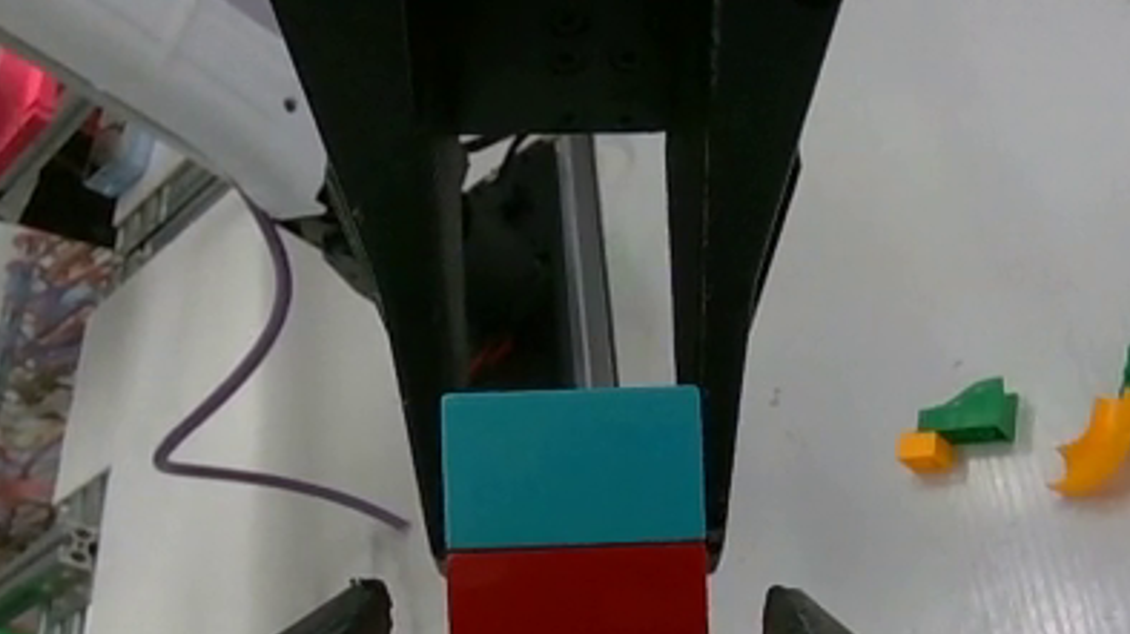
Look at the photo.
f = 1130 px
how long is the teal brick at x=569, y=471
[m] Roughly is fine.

0.03 meters

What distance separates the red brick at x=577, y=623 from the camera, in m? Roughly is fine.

0.13 meters

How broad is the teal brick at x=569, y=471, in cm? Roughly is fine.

2 centimeters

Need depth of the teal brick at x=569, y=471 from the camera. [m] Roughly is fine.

0.13 meters

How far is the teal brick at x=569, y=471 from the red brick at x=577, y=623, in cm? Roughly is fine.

2 centimeters

